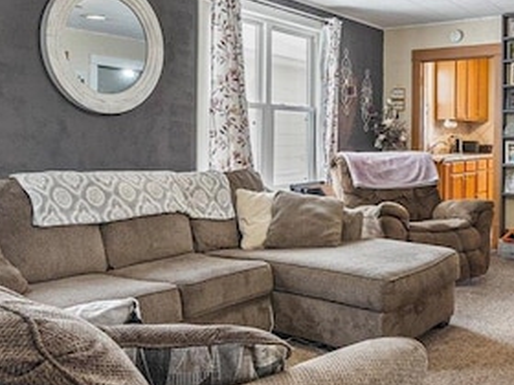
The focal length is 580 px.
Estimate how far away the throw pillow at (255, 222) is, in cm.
372.7
